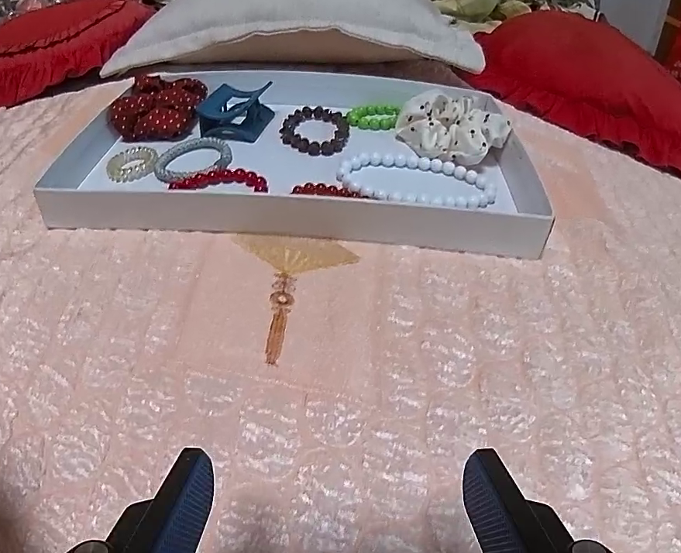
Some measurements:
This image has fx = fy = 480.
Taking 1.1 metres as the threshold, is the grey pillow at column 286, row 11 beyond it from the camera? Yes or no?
No
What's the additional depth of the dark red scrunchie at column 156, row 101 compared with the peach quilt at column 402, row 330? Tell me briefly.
Depth difference is 0.139 metres.
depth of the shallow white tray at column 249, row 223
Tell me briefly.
Approximately 0.280 metres.
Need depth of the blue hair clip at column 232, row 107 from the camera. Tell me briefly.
It's 0.390 metres away.
